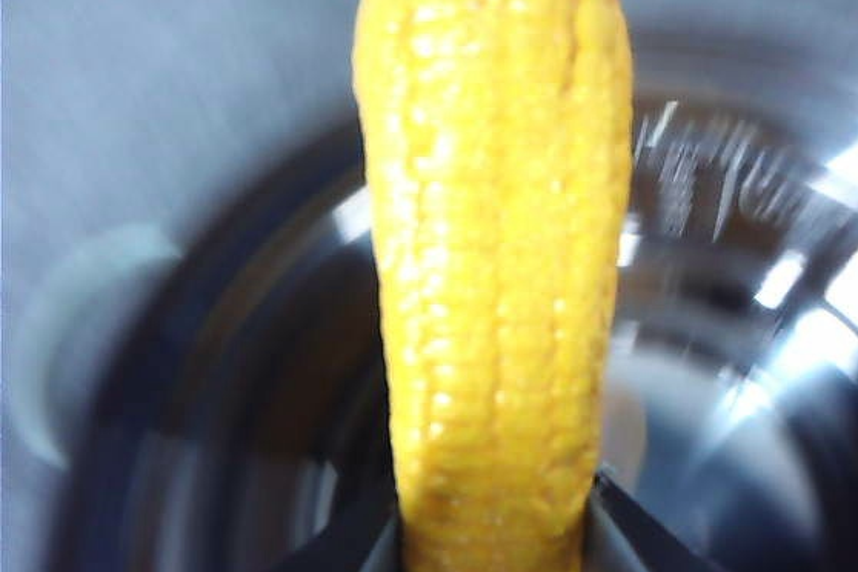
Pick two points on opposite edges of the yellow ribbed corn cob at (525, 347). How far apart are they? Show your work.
True size ~ 3.2 cm
Edge pixels: (383, 347), (606, 347)
Apparent size = 606 - 383 = 223 px
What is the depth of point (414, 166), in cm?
8.7
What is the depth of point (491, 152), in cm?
8.5
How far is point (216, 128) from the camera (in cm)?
33.8
